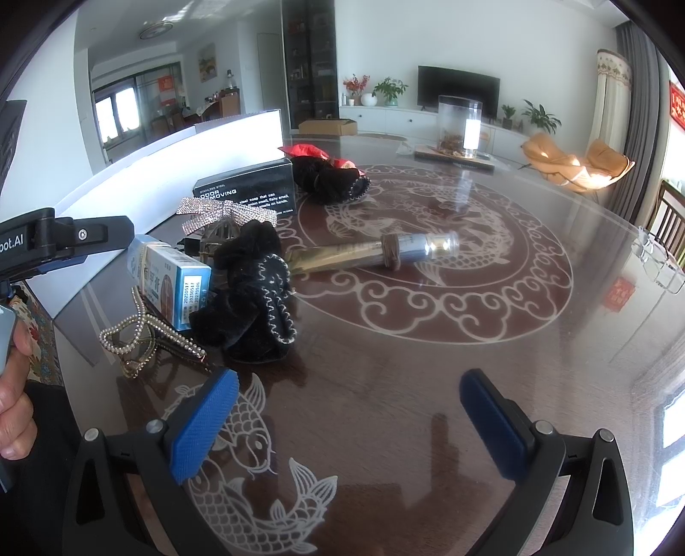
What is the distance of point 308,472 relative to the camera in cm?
10.1

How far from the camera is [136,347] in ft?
0.49

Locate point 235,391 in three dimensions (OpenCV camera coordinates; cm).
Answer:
(-5.0, 4.4, 10.4)

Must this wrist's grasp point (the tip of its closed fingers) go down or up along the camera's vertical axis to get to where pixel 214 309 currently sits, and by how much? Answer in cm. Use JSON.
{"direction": "up", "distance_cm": 2.8}

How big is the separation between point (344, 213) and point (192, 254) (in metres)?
0.16

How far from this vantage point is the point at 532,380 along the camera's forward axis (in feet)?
0.41

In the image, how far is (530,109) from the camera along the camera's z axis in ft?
5.44

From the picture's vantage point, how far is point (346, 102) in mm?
2616

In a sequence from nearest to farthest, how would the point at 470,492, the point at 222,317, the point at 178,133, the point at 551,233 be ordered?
1. the point at 470,492
2. the point at 222,317
3. the point at 551,233
4. the point at 178,133

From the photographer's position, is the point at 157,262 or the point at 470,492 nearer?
the point at 470,492

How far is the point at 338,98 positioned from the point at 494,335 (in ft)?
11.20

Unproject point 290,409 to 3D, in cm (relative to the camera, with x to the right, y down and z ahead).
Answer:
(-2.9, 6.0, 12.4)

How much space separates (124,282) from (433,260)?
308 millimetres

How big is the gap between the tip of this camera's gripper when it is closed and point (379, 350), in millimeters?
27

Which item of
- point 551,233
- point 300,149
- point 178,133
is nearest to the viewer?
point 551,233

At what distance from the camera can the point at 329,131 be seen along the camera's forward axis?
253.9cm

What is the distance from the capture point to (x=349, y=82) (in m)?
2.43

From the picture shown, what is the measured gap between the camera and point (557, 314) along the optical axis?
160mm

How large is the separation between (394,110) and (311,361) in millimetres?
3057

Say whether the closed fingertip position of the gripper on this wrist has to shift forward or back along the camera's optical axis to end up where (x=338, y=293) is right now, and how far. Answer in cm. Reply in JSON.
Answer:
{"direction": "forward", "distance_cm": 5.4}

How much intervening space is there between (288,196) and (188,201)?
10.4 cm

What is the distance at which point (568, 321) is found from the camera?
6.04 inches

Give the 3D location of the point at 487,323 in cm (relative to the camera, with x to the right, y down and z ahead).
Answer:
(9.4, 2.0, 15.8)

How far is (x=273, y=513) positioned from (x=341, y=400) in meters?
0.07

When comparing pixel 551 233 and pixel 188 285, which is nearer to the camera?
pixel 188 285

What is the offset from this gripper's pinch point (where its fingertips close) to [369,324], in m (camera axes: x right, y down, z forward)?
(0.013, -0.017, 0.034)

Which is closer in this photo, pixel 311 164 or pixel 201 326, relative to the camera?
pixel 201 326
